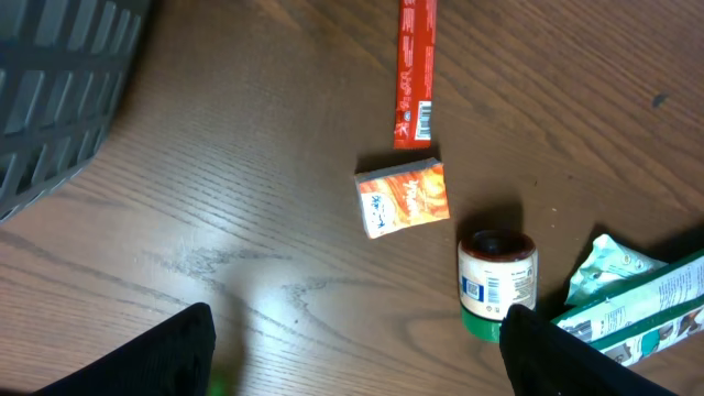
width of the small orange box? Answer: 7.1 centimetres
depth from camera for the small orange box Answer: 29.3 centimetres
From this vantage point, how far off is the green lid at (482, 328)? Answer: 32.1 centimetres
